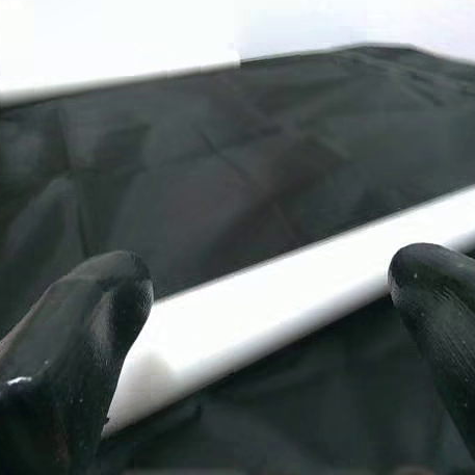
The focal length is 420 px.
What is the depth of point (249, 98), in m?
0.493
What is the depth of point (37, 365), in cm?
5.9
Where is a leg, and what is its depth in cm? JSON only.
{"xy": [317, 288], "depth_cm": 17.7}
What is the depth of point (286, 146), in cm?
36.9
